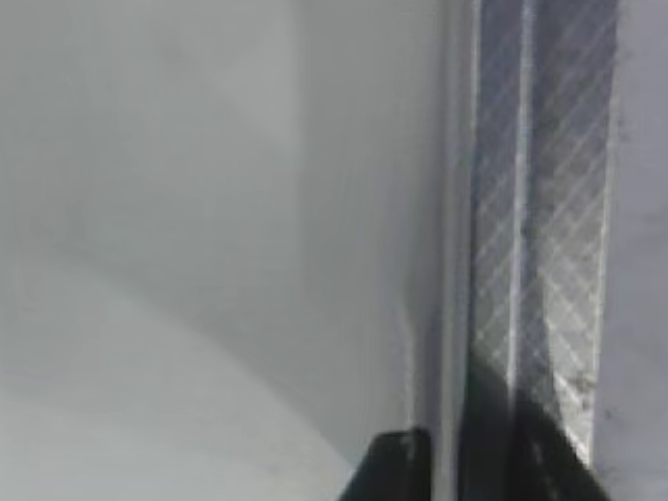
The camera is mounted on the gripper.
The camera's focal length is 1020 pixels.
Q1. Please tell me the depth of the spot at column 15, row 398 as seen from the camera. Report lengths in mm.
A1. 126

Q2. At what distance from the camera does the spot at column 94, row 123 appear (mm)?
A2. 116

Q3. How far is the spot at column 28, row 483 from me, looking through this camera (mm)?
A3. 129

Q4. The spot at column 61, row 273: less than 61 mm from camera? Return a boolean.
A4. false

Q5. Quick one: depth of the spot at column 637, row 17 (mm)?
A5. 102

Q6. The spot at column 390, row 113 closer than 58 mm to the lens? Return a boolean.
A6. false

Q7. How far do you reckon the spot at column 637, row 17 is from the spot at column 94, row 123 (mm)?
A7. 59

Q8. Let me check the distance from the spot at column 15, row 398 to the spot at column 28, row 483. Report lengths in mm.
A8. 11

